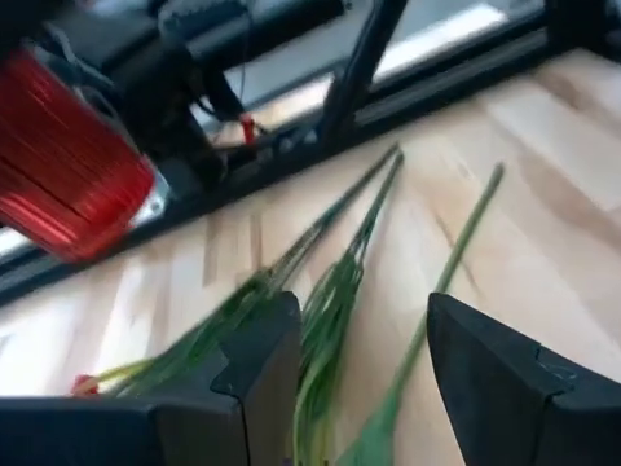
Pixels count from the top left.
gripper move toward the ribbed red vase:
110 millimetres left; 39 millimetres up; 36 millimetres forward
